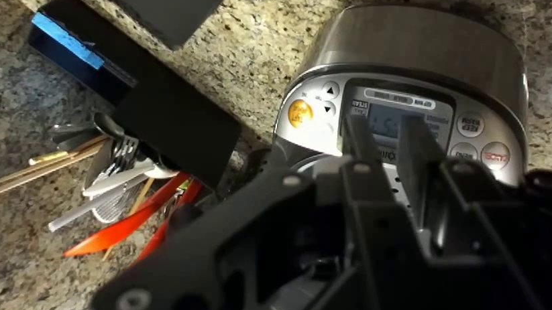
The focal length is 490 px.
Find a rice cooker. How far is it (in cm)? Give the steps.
Position in the image: (404, 59)
Edges: (299, 71), (525, 136)
Apparent span = √((525 - 299)² + (136 - 71)²) = 235 px
Actual span ≈ 18.8 cm
Distance = focal length × actual span / apparent span = 490 × 18.8 / 235 = 39.2 cm
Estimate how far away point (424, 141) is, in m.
0.16
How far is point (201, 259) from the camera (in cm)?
9.5
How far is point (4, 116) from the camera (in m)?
0.61
